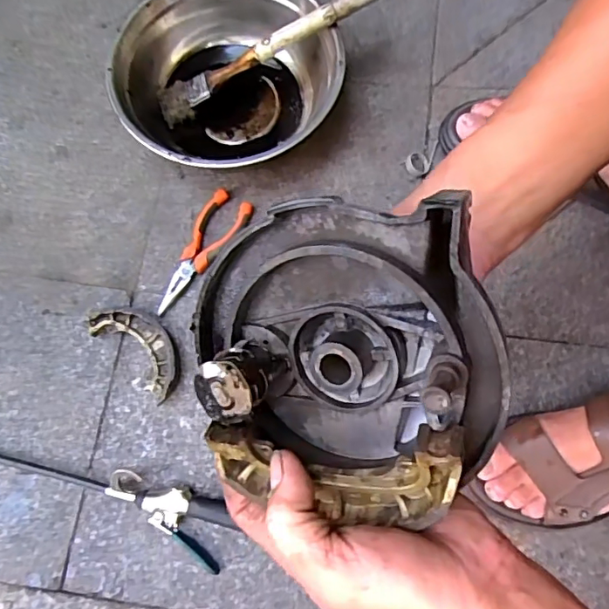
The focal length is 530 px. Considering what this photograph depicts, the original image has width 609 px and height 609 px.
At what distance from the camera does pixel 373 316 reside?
24.2 centimetres

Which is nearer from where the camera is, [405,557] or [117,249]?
[405,557]

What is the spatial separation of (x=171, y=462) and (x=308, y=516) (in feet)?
1.105

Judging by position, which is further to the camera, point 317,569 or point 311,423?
point 311,423

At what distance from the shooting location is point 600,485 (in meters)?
0.448

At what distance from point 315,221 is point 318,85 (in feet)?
1.446

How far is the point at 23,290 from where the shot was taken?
574 mm

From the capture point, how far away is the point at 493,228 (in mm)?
280

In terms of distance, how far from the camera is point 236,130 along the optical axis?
2.040 feet

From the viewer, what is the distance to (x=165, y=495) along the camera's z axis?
0.495 metres

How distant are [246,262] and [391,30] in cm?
52.5

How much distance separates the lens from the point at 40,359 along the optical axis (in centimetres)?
55.5

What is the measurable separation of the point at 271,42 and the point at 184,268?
0.262 m

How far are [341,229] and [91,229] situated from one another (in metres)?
0.447

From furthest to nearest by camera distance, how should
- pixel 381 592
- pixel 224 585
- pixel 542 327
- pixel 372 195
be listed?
pixel 372 195, pixel 542 327, pixel 224 585, pixel 381 592

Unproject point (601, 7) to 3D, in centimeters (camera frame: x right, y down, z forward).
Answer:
(15.4, -15.4, 27.3)

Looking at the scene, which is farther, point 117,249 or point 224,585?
point 117,249

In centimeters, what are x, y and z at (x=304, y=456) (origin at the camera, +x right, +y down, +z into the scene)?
(0.0, 7.9, 27.5)

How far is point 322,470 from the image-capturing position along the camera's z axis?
25.2 centimetres

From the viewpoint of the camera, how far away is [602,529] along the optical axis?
0.488 meters

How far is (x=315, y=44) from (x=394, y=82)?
0.362 feet

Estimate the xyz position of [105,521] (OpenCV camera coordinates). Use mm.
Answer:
(-193, 210, 510)

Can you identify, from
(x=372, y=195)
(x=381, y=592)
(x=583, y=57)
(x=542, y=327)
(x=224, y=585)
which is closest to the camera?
(x=381, y=592)
